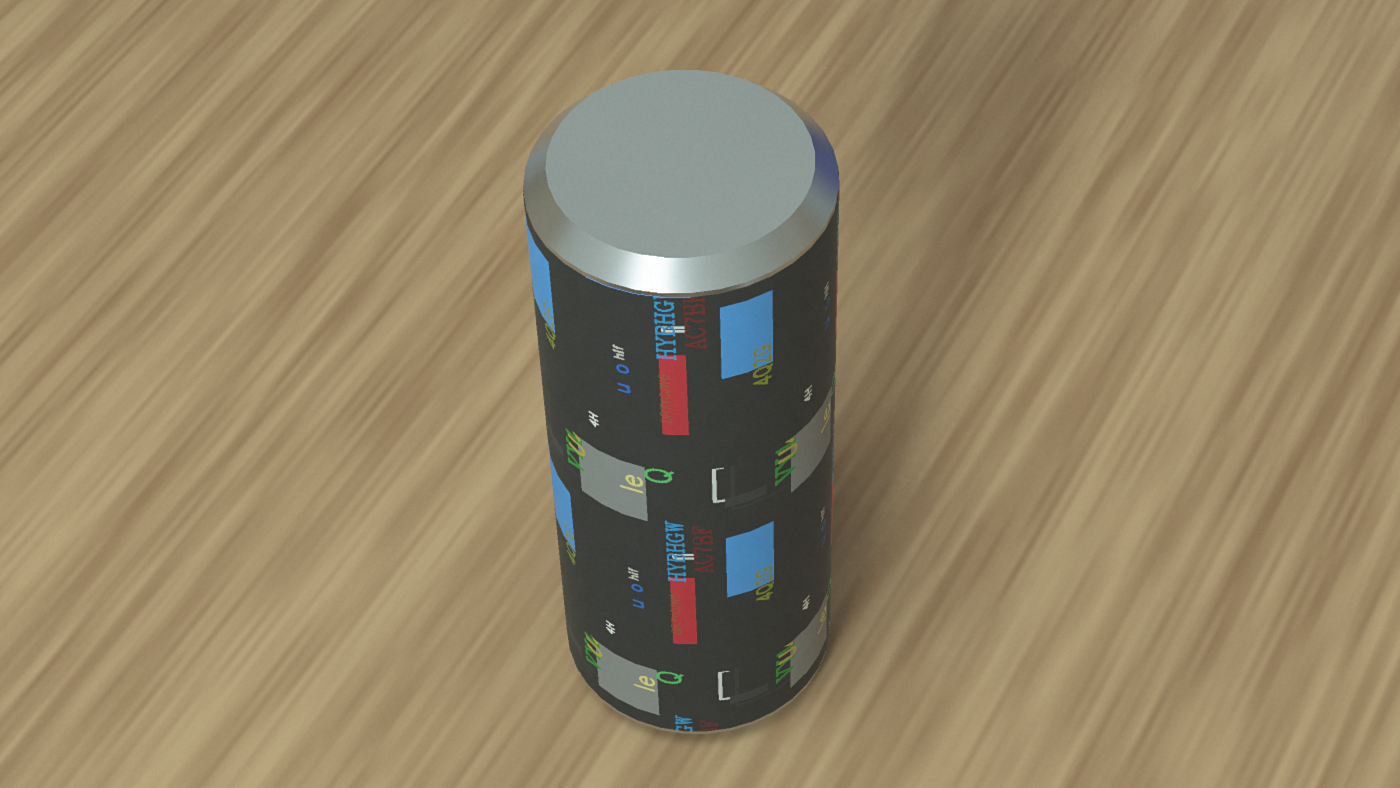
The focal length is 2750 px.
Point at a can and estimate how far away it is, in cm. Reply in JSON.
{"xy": [689, 391], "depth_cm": 46.1}
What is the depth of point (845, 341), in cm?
61.1
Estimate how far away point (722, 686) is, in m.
0.527
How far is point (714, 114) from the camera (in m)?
0.465
